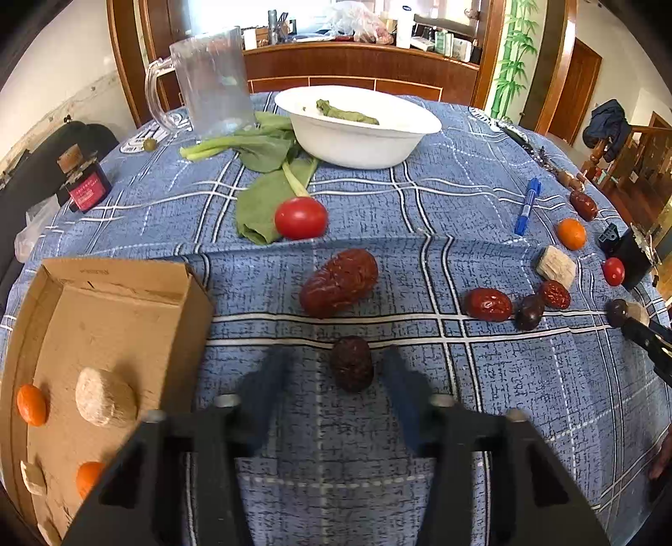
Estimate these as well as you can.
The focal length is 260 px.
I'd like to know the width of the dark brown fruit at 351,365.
19 mm

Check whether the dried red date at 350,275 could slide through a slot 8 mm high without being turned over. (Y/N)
N

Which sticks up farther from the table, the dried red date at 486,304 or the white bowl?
the white bowl

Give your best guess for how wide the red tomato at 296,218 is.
33 mm

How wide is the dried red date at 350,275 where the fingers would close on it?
25 mm

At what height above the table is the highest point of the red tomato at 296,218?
23 mm

